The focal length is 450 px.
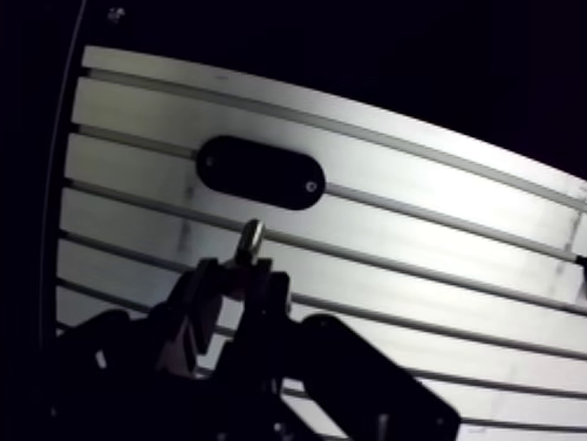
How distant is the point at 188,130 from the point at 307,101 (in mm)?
99

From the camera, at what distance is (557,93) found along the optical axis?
0.336 meters

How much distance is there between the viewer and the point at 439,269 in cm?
37.5

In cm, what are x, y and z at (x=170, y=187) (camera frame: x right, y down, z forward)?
(-10.3, -2.8, 36.7)

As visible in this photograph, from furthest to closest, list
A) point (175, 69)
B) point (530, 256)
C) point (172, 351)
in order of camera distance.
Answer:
point (530, 256), point (175, 69), point (172, 351)

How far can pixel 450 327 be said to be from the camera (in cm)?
38.9

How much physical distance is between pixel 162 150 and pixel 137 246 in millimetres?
87

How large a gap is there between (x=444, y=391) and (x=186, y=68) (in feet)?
1.258

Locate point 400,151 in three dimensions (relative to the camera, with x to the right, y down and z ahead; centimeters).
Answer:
(8.6, -5.6, 35.4)

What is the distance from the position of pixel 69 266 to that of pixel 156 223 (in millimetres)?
105

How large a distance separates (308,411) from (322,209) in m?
0.201

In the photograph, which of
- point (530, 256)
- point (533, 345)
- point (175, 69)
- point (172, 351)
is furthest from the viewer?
point (533, 345)

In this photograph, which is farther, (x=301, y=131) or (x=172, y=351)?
(x=301, y=131)

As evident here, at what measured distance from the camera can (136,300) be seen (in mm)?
395

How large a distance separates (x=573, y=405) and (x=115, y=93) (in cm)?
57.4

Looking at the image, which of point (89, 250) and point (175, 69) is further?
point (89, 250)

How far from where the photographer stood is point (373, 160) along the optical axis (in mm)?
355

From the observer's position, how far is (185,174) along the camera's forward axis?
36.4 cm

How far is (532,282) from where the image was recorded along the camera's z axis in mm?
376

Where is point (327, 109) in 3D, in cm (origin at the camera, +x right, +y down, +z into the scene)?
(2.6, -8.8, 34.8)

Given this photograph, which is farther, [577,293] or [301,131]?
[577,293]

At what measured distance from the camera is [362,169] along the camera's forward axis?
0.358 meters

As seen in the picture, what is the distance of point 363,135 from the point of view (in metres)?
0.356
